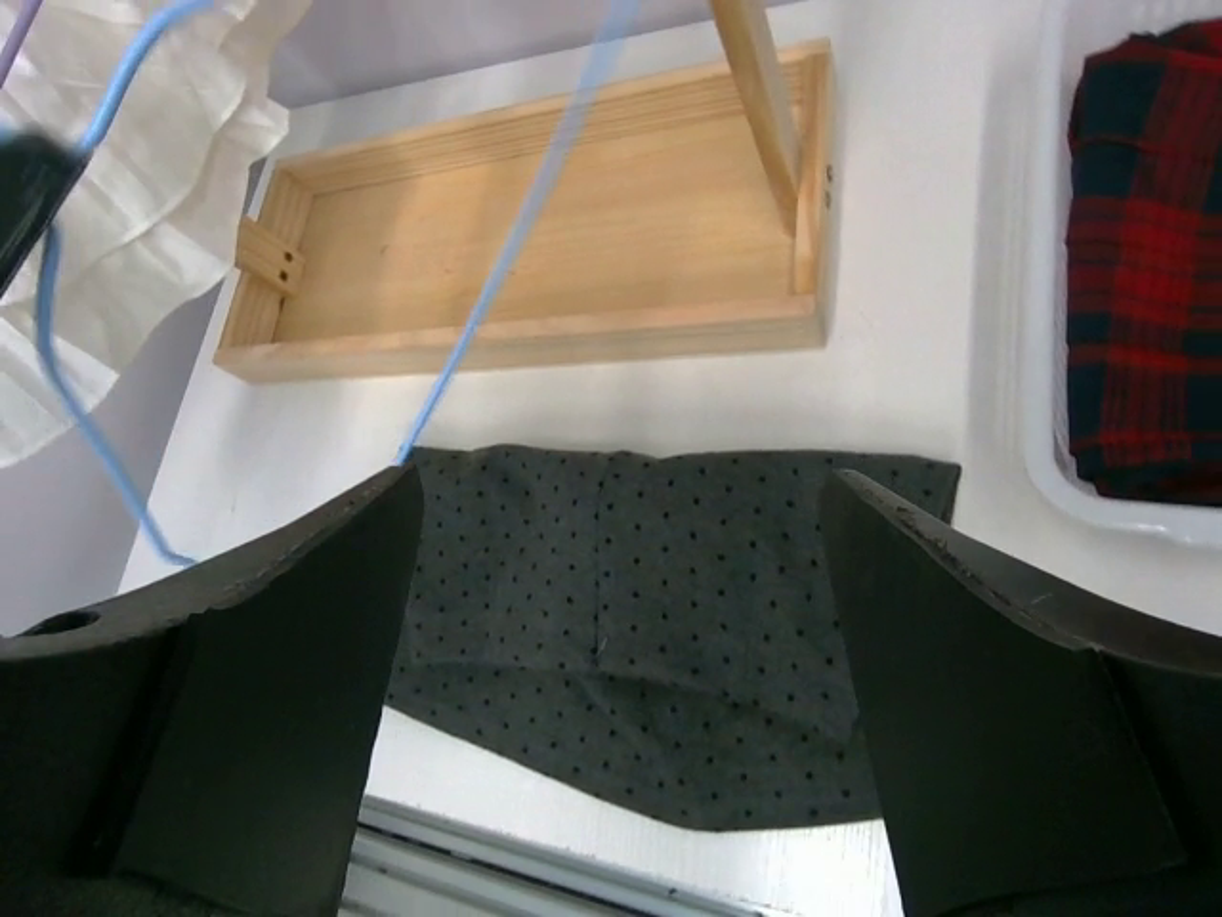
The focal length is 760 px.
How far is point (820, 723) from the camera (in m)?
0.431
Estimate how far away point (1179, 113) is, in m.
0.443
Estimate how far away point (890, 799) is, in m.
0.121
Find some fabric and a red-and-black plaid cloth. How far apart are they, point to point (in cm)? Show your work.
Fabric: pixel (621, 625), depth: about 50.1 cm
Red-and-black plaid cloth: pixel (1142, 243), depth: about 43.1 cm
Difference across the image: about 38.0 cm
Depth difference = 50.1 - 43.1 = 7.0 cm
Distance = sqrt(difference across the image^2 + depth difference^2) = sqrt(38.0^2 + 7.0^2) = 38.6 cm
